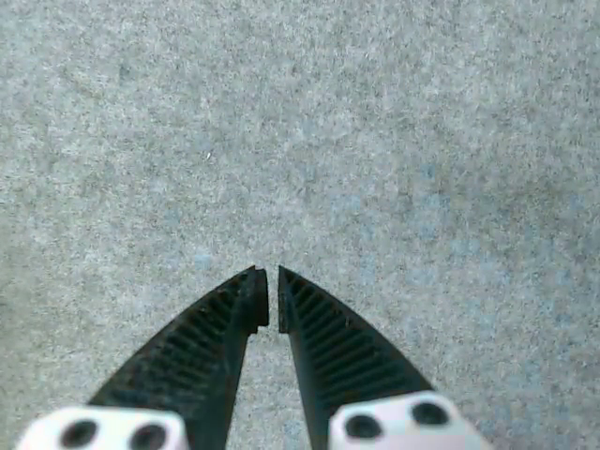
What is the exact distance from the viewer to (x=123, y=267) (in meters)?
0.255

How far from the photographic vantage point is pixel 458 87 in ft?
0.787

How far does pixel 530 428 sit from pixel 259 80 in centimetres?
25.7

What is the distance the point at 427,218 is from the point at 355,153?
5.6cm

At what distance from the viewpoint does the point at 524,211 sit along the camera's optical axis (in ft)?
0.795

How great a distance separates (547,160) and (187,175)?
0.672 ft

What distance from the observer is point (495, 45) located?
238mm

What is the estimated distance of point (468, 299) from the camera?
24.6cm

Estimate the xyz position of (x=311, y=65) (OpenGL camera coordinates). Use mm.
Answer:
(10, 87, -243)

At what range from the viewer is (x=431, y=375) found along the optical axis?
0.250 metres

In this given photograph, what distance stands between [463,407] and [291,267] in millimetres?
130

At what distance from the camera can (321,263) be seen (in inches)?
9.80

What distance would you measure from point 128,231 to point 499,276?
8.55 inches

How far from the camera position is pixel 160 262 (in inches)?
9.99

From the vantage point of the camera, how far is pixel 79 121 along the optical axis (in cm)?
25.1

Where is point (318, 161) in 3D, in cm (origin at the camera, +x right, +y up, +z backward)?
(1.4, 3.3, -24.6)

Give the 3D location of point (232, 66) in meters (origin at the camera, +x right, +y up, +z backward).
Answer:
(-0.036, 0.088, -0.245)

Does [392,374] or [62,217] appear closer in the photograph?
[392,374]

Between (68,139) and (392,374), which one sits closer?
(392,374)

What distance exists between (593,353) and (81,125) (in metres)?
0.327
